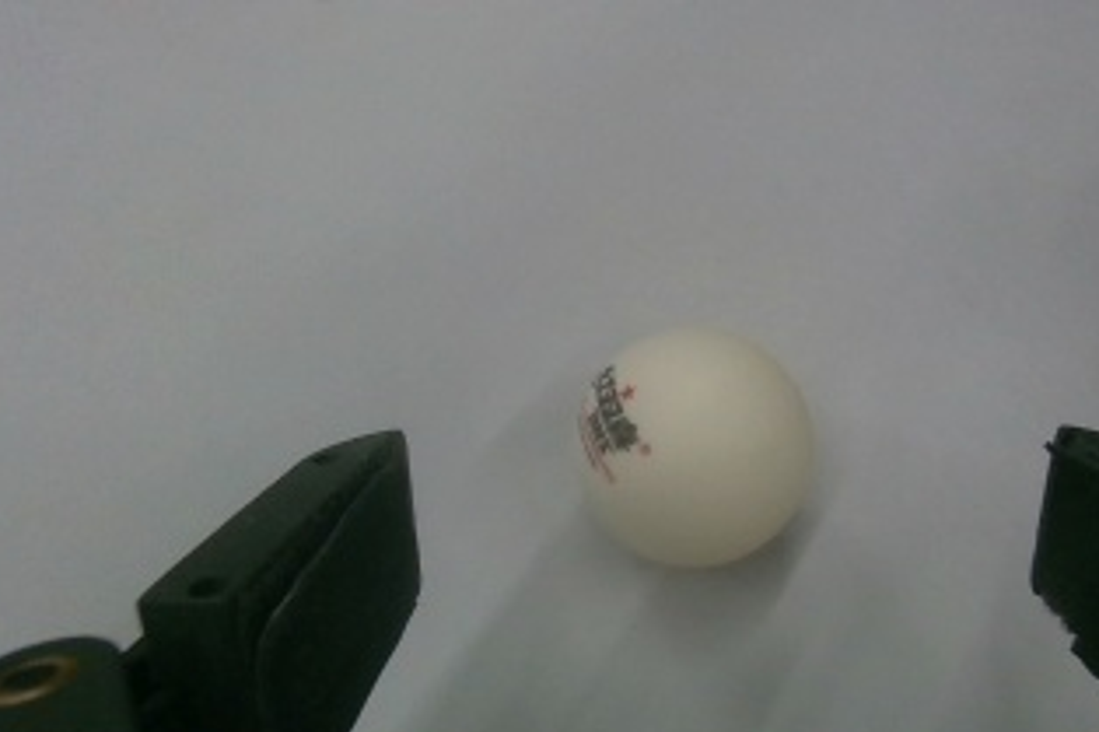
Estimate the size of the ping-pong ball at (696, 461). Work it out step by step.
Physical size ≈ 3.7 cm
Edge pixels: (696, 330), (696, 565)
Size in the image = 565 - 330 = 235 px
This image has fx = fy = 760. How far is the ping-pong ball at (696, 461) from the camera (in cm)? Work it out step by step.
Distance = focal length * physical size / size in the image = 760 * 3.7 / 235 = 12.0 cm
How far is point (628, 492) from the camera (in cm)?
11.5
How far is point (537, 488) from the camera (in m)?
0.146
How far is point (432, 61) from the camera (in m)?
0.219
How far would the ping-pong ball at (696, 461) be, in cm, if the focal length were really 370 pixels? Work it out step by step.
Distance = focal length * physical size / size in the image = 370 * 3.7 / 235 = 5.8 cm
